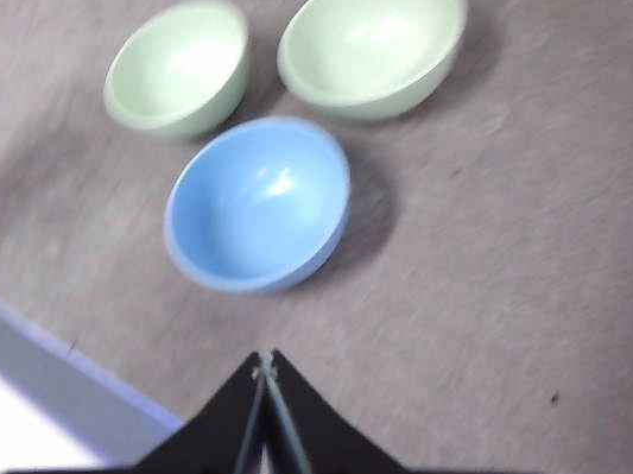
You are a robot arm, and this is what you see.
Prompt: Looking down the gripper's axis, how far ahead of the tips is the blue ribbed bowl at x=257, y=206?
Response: 30.2 centimetres

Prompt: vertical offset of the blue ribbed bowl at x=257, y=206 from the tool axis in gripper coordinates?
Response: down 4.1 centimetres

